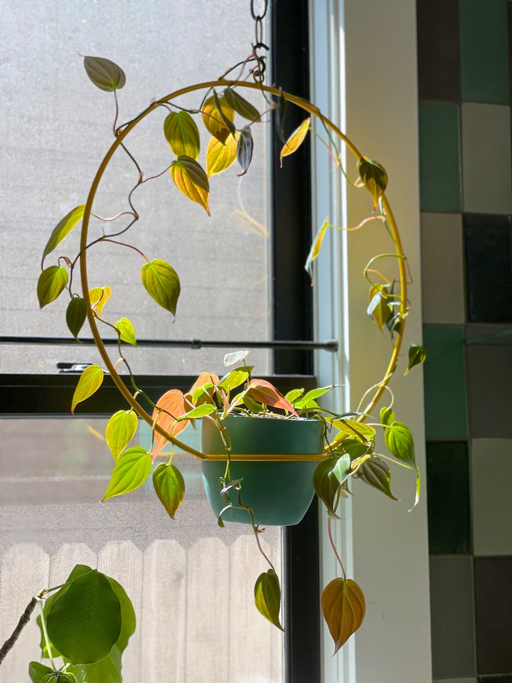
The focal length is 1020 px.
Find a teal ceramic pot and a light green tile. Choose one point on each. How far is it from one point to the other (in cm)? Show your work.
Teal ceramic pot: at (269, 475), depth ~ 110.1 cm
Light green tile: at (442, 269), depth ~ 138.5 cm
Offset across the image ~ 33.9 cm
Depth offset = 138.5 - 110.1 = 28.4 cm
Total distance = sqrt(offset across the image**2 + depth offset**2) = sqrt(33.9**2 + 28.4**2) = 44.2 cm
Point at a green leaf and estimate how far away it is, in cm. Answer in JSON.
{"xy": [85, 619], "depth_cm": 106.0}
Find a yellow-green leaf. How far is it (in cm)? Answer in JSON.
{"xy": [343, 609], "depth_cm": 108.4}
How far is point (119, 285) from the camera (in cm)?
137.3
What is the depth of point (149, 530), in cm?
129.7
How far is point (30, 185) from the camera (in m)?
1.352
